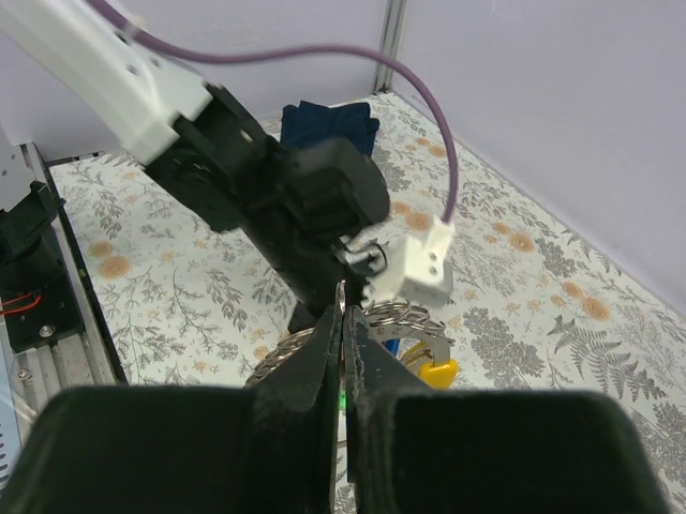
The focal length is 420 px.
### I need to know which is nearer the camera, the surface at (297, 357) or the surface at (202, 274). Tell me briefly.
Closer: the surface at (297, 357)

### what is distance between the surface at (57, 371) and the surface at (591, 147)
[centimetres] Tell me briefly.
Straight line: 80.2 cm.

### Can you tell how far the surface at (491, 273) is from the camera, in centimetres? Tell me briefly.
Around 63.0 cm.

### Please compare the surface at (591, 147) and the surface at (604, 342) and say which is nearer to the camera. Tell me briefly.
The surface at (604, 342), it seems.

### Does the surface at (57, 371) appear closer to the camera than the surface at (616, 112) in this picture? Reply YES or NO.
YES

### Let me check the distance from the surface at (604, 342) to the surface at (616, 112). [centimetres] Tell me briefly.
Straight line: 34.2 cm.

